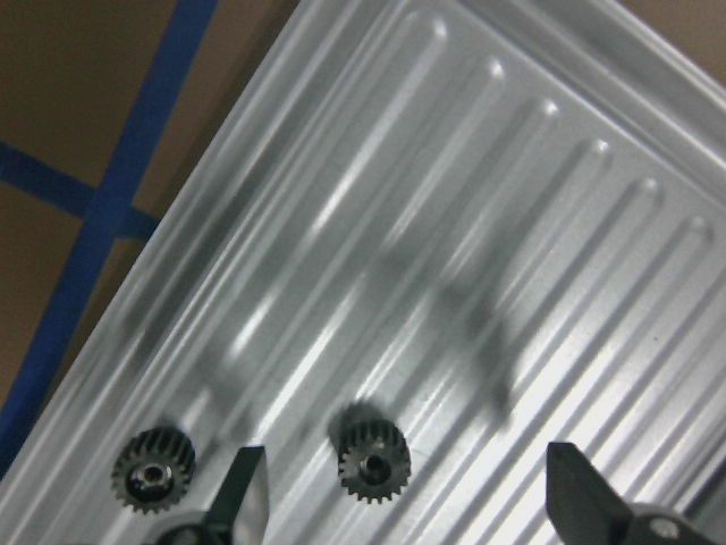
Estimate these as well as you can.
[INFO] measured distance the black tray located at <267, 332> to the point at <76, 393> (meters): not found
[INFO] estimated depth of the ribbed metal tray located at <511, 170> (meters): 0.153
